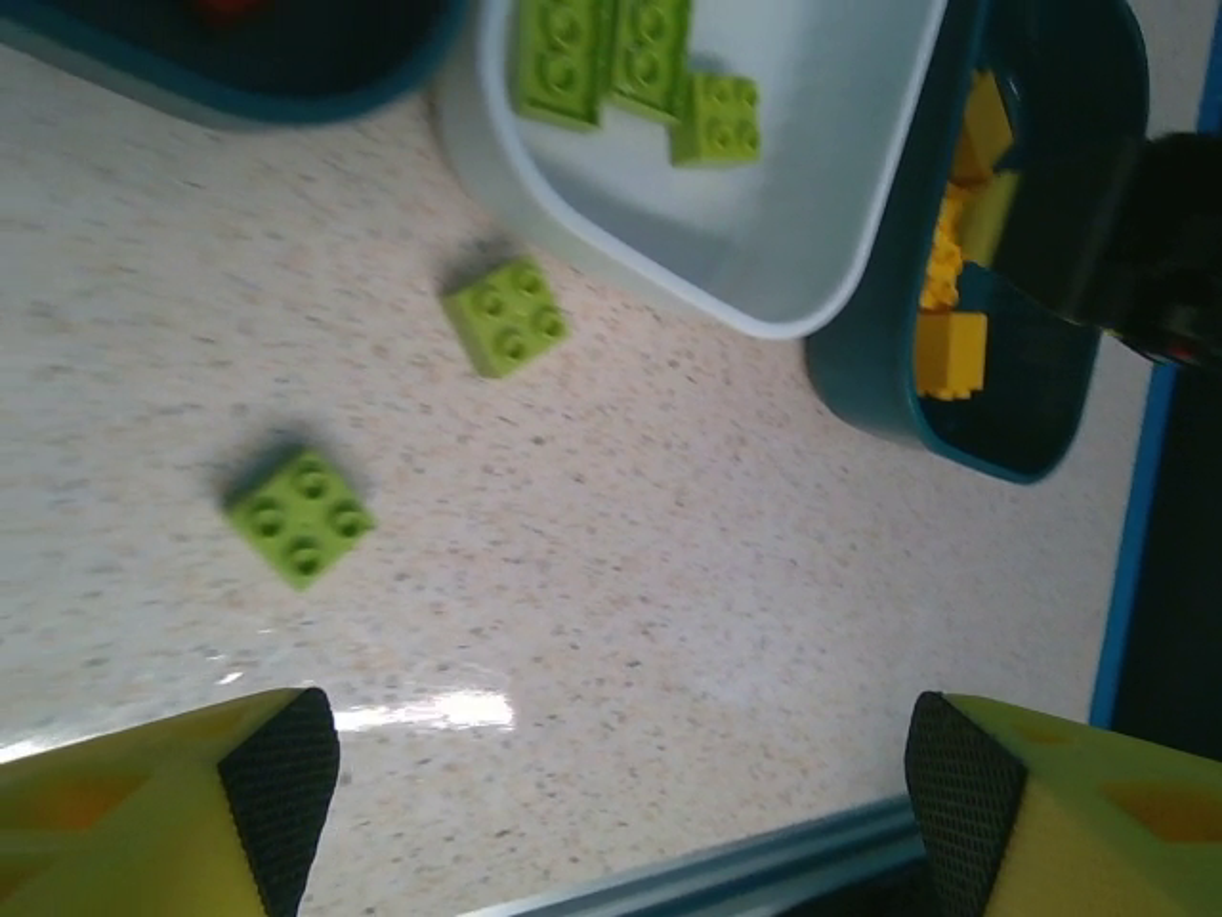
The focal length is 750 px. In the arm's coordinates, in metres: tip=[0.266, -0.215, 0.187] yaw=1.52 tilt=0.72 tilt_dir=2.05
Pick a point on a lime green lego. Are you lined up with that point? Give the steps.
Lime green lego: pixel (506, 319)
Going straight down, the gripper lands at: (304, 516)
Gap right in the picture ~ 0.067 m
Gap up in the picture ~ 0.058 m
Picture right, in the arm's axes = (cos(yaw), sin(yaw)) = (cos(1.52), sin(1.52)) = (0.051, 0.999)
Picture up, in the arm's axes = (-sin(yaw), cos(yaw)) = (-0.999, 0.051)
Move = gap right * picture right + gap up * picture up = 0.067 * (0.051, 0.999) + 0.058 * (-0.999, 0.051) = (-0.055, 0.070) m
Target = tip + move = (0.266, -0.215) + (-0.055, 0.070) = (0.211, -0.145) m
Distance to move = sqrt((-0.055)**2 + 0.070**2) = 0.089 m
Lined up (within 0.02 m)? 0.089 >= 0.02, so no
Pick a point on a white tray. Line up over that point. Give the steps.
White tray: pixel (757, 247)
Going straight down, the gripper lands at: (304, 516)
Gap right in the picture ~ 0.182 m
Gap up in the picture ~ 0.091 m
Picture right, in the arm's axes = (cos(yaw), sin(yaw)) = (cos(1.52), sin(1.52)) = (0.051, 0.999)
Picture up, in the arm's axes = (-sin(yaw), cos(yaw)) = (-0.999, 0.051)
Move = gap right * picture right + gap up * picture up = 0.182 * (0.051, 0.999) + 0.091 * (-0.999, 0.051) = (-0.082, 0.186) m
Target = tip + move = (0.266, -0.215) + (-0.082, 0.186) = (0.184, -0.029) m
Distance to move = sqrt((-0.082)**2 + 0.186**2) = 0.203 m
Lined up before the move (within 0.02 m)? 0.203 >= 0.02, so no
